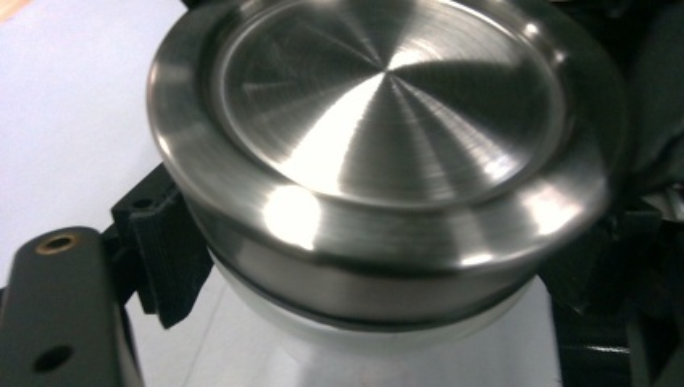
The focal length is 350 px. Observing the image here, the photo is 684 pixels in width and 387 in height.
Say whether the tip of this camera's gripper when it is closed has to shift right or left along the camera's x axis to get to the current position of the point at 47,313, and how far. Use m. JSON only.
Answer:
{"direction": "left", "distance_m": 0.051}

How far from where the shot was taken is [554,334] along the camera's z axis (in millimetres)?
211

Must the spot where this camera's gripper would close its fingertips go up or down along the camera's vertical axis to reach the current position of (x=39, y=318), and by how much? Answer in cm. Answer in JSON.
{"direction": "down", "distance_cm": 2.4}

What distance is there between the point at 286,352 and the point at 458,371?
0.320 ft

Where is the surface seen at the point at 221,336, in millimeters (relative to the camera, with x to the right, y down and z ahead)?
(-68, 80, 196)

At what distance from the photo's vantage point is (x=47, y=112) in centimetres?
27.6

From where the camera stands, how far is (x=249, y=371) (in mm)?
187

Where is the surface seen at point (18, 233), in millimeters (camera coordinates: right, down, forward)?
(-204, 25, 219)

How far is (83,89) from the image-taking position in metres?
0.292

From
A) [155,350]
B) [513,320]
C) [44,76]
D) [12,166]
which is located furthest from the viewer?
[44,76]

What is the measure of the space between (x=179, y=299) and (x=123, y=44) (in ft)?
1.128

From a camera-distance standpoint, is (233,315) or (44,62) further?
(44,62)

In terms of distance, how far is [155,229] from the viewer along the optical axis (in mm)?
72

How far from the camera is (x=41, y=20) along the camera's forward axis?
341mm

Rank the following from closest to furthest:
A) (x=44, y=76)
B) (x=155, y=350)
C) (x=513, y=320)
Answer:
(x=155, y=350), (x=513, y=320), (x=44, y=76)

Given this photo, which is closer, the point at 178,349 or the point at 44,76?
the point at 178,349

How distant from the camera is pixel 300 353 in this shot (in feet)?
0.637

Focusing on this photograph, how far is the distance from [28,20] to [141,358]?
0.360m

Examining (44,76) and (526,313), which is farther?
(44,76)

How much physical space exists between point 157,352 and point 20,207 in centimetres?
14.1

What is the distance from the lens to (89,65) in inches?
12.18

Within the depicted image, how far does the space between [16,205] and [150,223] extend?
0.236m

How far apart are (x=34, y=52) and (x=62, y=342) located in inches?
15.15

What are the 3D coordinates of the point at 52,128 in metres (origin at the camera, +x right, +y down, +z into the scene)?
(-0.223, -0.051, 0.267)

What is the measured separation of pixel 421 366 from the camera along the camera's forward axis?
7.70 inches

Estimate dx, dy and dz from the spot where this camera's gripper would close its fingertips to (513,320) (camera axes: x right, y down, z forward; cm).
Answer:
(10.1, 8.2, 10.6)

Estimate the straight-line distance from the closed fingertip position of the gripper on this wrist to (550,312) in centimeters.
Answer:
18.5
